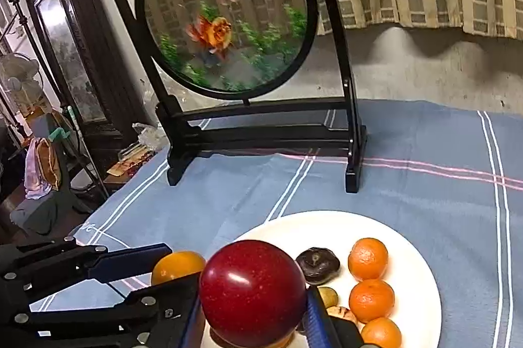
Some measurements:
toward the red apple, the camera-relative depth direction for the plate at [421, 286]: closer
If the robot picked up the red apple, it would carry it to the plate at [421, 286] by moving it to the right in the frame.
